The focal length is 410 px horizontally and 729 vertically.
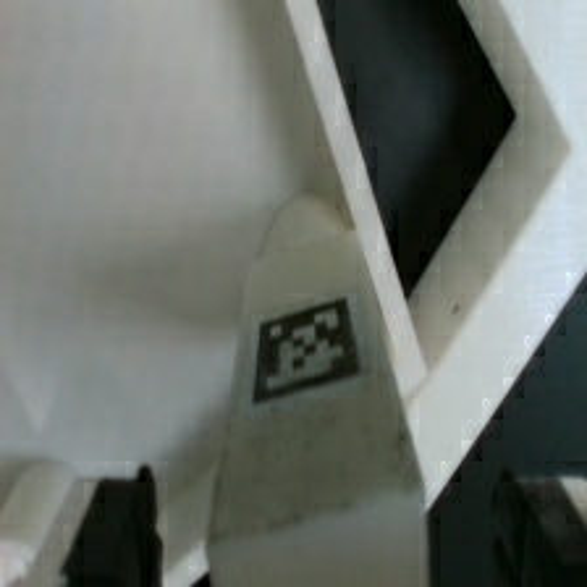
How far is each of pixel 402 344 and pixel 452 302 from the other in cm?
1.9

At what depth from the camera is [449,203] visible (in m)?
0.140

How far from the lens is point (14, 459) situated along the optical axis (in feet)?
0.516

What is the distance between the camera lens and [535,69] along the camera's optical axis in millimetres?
107

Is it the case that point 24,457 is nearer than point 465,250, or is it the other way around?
point 465,250

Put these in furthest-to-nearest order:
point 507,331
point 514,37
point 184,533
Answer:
point 184,533
point 507,331
point 514,37

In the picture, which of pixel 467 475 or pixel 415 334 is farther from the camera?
pixel 467 475

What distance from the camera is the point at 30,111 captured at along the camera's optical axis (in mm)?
131

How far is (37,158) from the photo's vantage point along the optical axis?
0.441 feet

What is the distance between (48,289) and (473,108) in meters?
0.147

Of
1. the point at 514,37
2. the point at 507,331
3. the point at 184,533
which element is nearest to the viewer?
the point at 514,37

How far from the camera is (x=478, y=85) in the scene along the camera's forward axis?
132 millimetres

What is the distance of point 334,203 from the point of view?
5.46 inches

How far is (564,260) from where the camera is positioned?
0.122m

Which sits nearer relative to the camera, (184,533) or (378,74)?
(378,74)

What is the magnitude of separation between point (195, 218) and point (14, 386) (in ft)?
0.253

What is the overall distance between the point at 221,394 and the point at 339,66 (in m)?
0.078

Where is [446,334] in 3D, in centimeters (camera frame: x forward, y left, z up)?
(13.1, -4.7, -0.8)

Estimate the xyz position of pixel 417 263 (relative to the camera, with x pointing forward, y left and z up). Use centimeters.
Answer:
(14.5, -4.2, 0.5)

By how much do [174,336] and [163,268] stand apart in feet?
0.049

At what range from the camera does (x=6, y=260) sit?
14.1cm

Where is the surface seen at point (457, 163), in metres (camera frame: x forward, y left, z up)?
(0.137, -0.053, 0.023)
